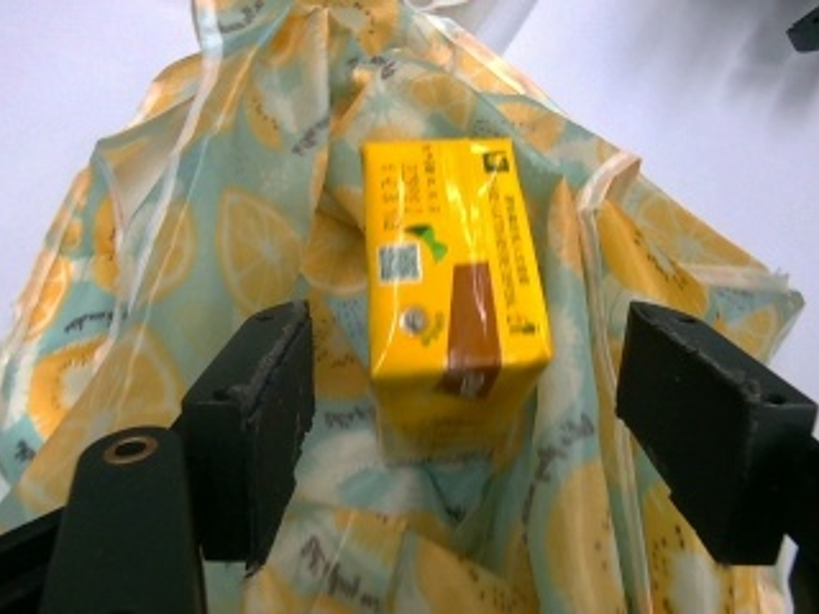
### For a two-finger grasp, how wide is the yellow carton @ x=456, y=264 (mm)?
43

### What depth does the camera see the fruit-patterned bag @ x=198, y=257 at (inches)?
6.2

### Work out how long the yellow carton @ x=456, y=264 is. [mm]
81

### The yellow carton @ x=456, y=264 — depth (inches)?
5.6

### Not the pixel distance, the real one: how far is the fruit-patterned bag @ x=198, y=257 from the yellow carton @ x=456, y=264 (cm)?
7.4

